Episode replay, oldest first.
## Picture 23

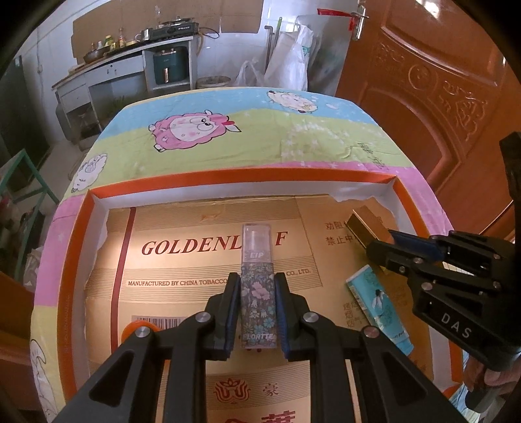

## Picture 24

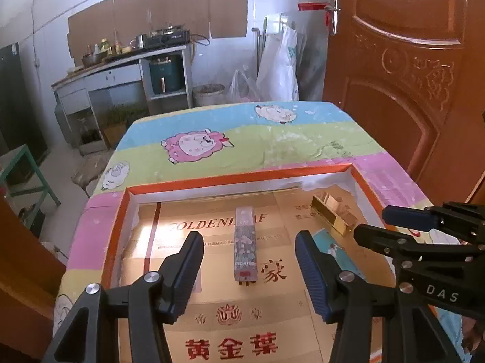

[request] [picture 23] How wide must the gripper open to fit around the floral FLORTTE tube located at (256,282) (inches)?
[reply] 0.7 in, roughly.
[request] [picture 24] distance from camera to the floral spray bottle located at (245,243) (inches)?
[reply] Around 7.2 in.
